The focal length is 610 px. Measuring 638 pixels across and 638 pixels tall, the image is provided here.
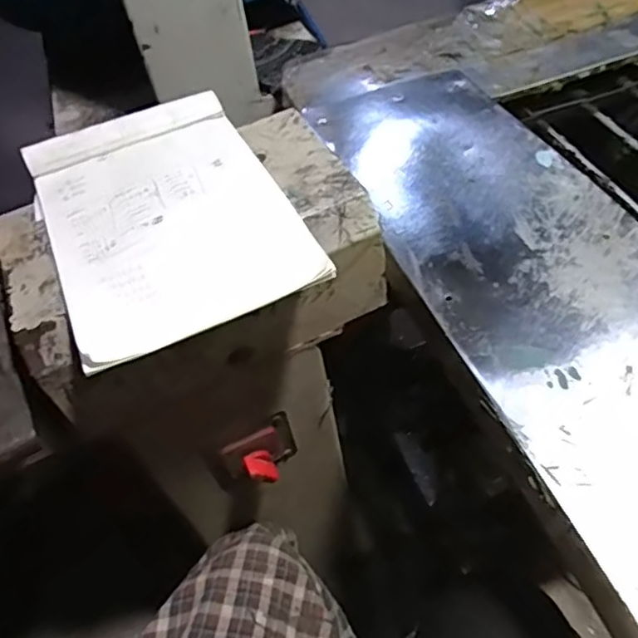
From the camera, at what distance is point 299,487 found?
0.74 metres

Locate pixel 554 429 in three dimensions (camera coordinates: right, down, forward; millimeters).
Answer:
(165, 78, 424)

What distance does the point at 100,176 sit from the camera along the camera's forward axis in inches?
21.73

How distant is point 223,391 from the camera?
56.7 centimetres

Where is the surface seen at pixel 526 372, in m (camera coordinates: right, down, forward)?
(0.156, 0.040, 0.455)

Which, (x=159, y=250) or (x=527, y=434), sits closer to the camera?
(x=527, y=434)

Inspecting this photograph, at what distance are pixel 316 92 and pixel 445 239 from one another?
298mm

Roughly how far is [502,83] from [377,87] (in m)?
0.15

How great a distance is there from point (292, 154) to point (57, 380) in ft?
0.90

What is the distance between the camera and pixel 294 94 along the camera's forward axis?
0.75 meters

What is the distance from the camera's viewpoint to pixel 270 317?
512 mm

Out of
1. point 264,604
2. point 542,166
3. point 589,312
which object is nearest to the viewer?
point 589,312

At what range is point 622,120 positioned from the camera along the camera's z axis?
0.81m

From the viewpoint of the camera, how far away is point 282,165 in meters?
0.54

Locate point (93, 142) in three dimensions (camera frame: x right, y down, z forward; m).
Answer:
(-0.211, -0.165, 0.566)

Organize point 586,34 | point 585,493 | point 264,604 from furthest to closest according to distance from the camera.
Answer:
1. point 586,34
2. point 264,604
3. point 585,493

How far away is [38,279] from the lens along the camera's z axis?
0.48 m

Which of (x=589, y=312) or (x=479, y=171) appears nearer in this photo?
(x=589, y=312)

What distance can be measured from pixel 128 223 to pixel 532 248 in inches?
13.62

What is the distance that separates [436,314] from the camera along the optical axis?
0.50m

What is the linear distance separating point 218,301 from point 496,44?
1.830 ft

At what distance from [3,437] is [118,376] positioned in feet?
0.30

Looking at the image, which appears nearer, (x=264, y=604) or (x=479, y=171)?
(x=264, y=604)
